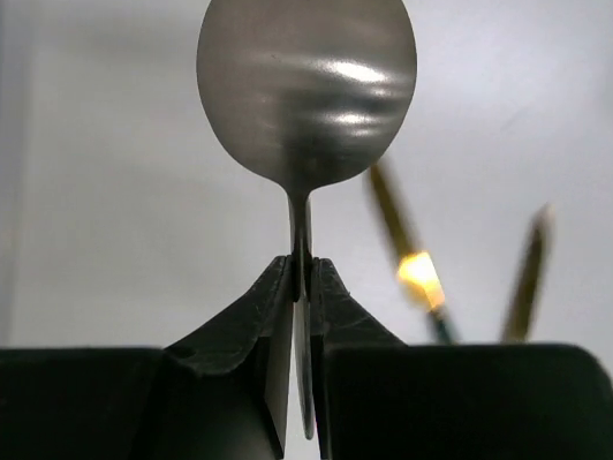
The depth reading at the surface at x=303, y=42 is 0.10 m.
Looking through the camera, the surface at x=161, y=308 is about 0.26 m away.
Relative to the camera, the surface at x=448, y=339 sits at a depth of 0.29 m.
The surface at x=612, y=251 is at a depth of 0.27 m.
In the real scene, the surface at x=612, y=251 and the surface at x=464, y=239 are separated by 0.10 m, point to point.
